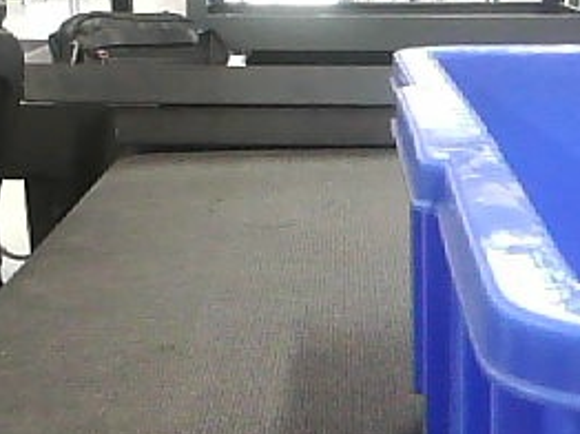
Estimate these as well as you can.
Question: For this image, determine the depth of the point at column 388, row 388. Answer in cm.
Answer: 55.0 centimeters

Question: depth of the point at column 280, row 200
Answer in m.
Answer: 0.920 meters

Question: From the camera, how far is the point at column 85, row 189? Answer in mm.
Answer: 1134 millimeters

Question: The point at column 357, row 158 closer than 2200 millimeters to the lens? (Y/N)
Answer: Y

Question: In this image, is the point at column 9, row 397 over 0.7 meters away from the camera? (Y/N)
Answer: N

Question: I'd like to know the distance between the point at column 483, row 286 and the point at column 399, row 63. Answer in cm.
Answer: 27.4 centimeters

